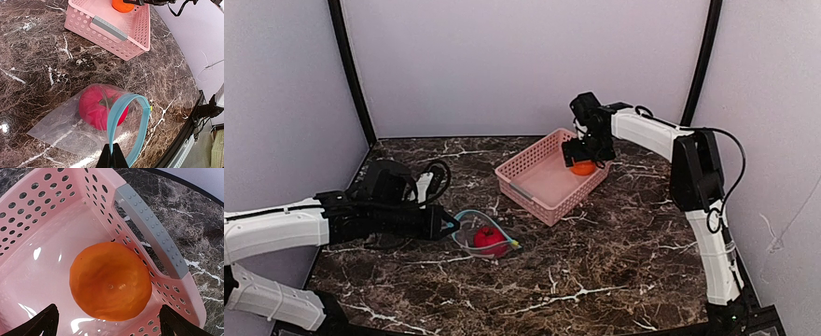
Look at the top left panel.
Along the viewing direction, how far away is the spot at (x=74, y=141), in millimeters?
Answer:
It's 199 mm away.
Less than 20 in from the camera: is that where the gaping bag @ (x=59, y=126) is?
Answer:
Yes.
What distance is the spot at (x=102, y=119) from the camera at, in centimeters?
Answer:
16.6 cm from the camera.
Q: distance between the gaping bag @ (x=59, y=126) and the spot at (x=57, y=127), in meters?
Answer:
0.004 m or so.
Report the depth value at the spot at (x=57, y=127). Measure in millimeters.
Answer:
The spot at (x=57, y=127) sits about 194 mm away.
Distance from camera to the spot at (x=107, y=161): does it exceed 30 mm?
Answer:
Yes.
